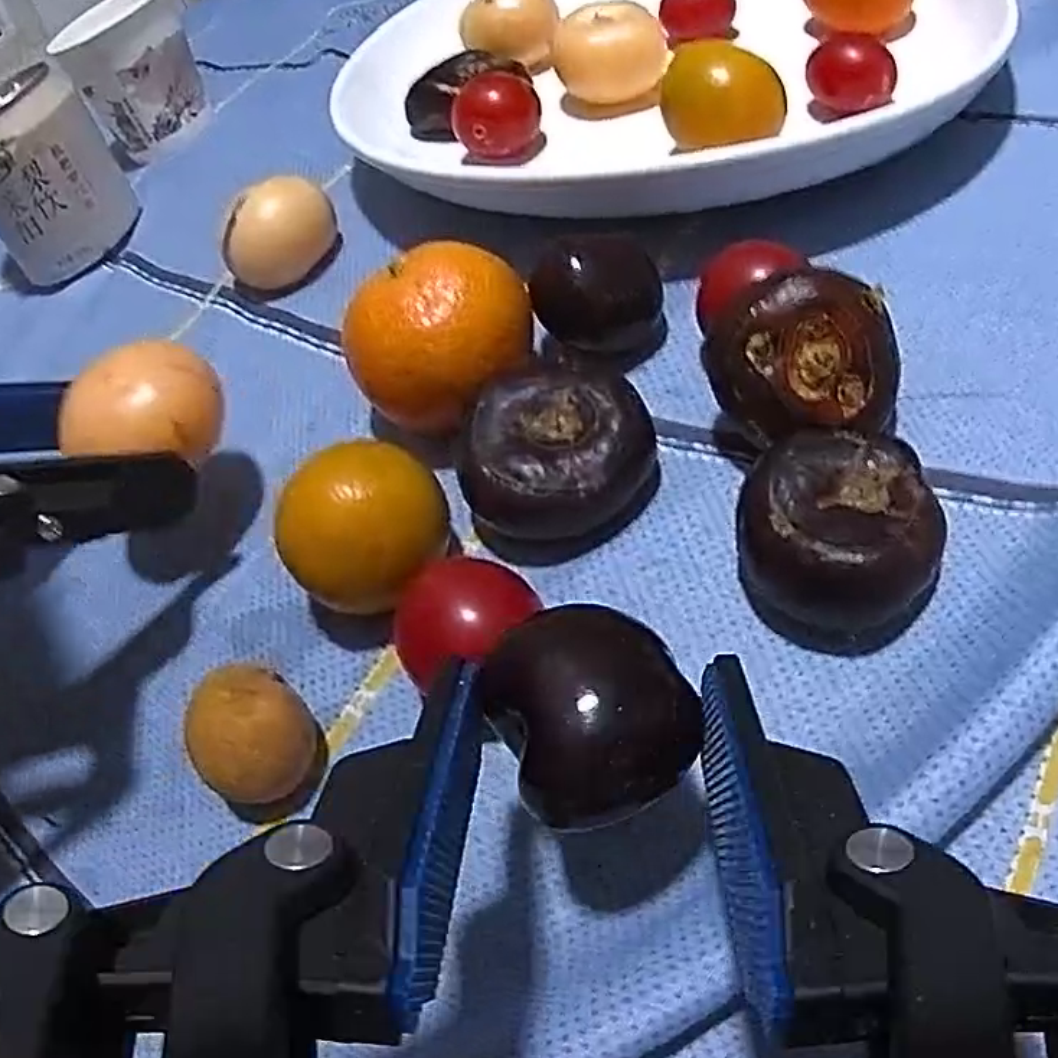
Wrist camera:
> Would you need to add to the drink can located at (38, 167)'s x-coordinate to reach the centre's x?
yes
> Would pulling the drink can located at (38, 167) to the right bring it closer to the centre of the photo?
yes
> Which of the drink can located at (38, 167) or the dark fruit located at (583, 688) would a compact lightbox less easily hold for photographing?
the drink can
> Set down on a tray, which would leave more free space on it, the drink can located at (38, 167) or the dark fruit located at (583, 688)?
the dark fruit
